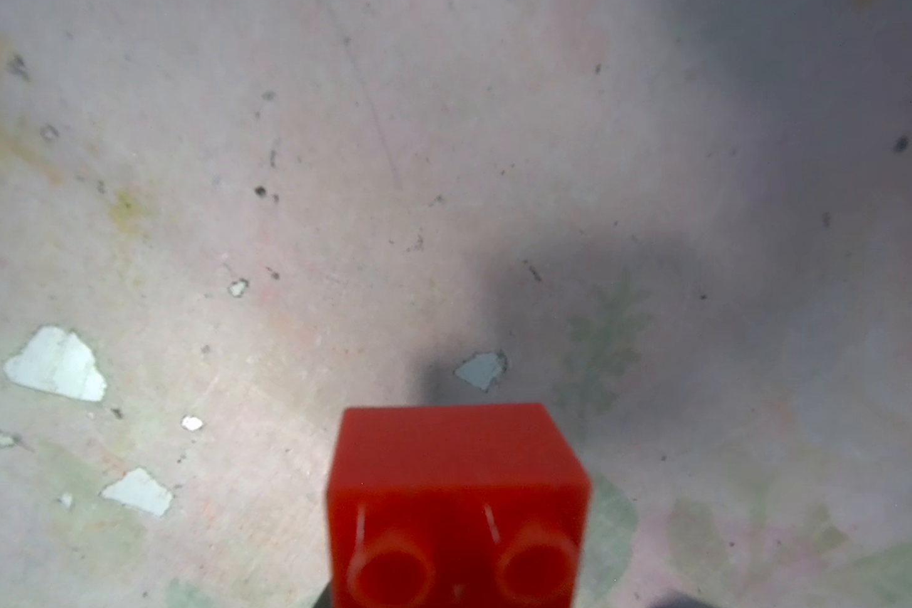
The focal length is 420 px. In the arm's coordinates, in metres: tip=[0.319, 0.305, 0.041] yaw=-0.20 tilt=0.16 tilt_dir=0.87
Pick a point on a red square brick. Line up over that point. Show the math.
Red square brick: at (456, 534)
Going straight down, the gripper lands at: (417, 498)
Gap right in the image ≈ 0.002 m
Gap up in the image ≈ 0.037 m, after correcting for the viewing angle (in raw pixels, the point is below the landing spot)
Image right, in the arm's axes = (cos(yaw), sin(yaw)) = (cos(-0.20), sin(-0.20)) = (0.980, -0.199)
Image up, in the arm's axes = (-sin(yaw), cos(yaw)) = (0.199, 0.980)
Move = gap right × image right + gap up × image up = 0.002 × (0.980, -0.199) + 0.037 × (0.199, 0.980) = (0.009, 0.036) m
Target = tip + move = (0.319, 0.305) + (0.009, 0.036) = (0.328, 0.341) m
Length of the move = √(0.009² + 0.036²) = 0.037 m
Lined up already (within 0.02 m)? 0.037 ≥ 0.02, so no
